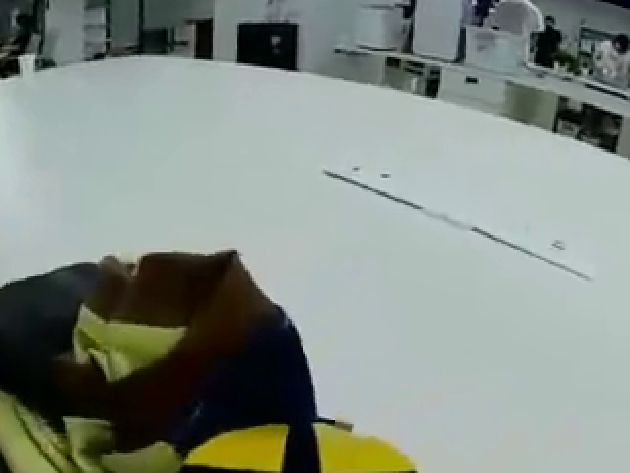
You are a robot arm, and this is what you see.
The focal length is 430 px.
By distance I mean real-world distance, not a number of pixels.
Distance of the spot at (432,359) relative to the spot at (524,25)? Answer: Straight-line distance, the spot at (524,25) to the spot at (432,359): 4.138m.
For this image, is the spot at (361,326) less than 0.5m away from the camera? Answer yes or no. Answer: yes
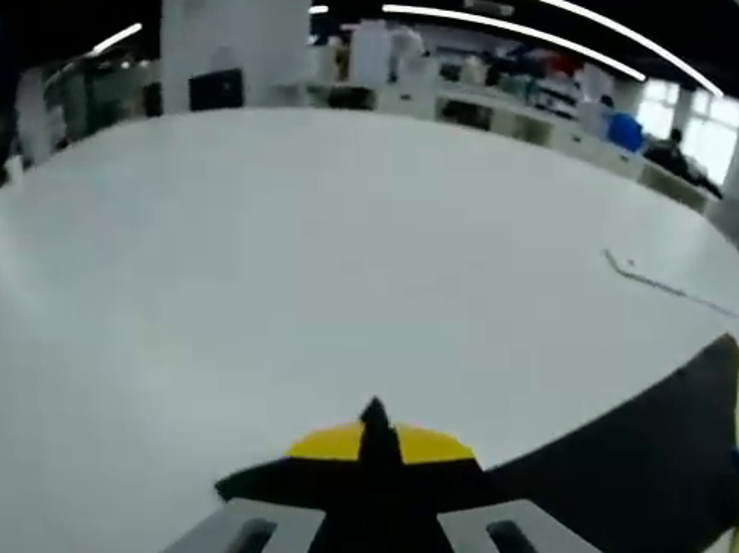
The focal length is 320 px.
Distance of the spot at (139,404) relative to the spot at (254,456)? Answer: Straight-line distance, the spot at (254,456) to the spot at (139,404): 0.076m.
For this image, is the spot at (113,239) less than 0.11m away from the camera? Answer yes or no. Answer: no
